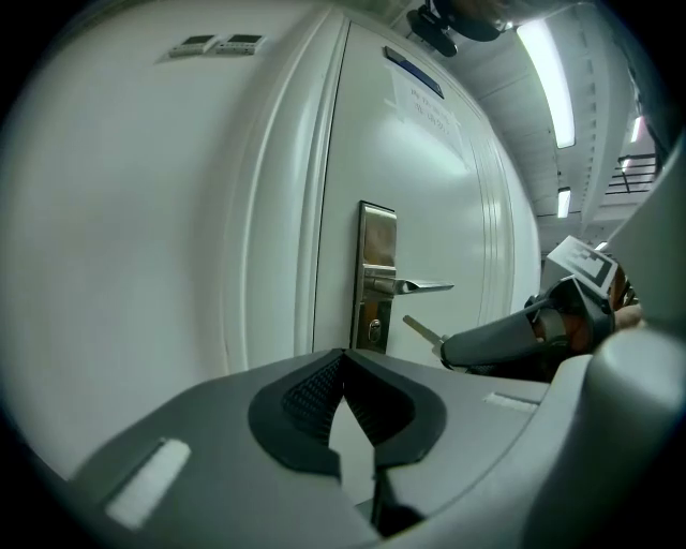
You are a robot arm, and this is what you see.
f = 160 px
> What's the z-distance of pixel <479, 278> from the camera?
Its depth is about 432 millimetres.
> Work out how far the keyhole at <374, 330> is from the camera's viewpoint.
The keyhole at <374, 330> sits about 249 millimetres away.
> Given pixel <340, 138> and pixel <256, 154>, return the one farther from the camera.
Farther: pixel <340, 138>
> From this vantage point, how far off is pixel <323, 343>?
That's 223 millimetres.
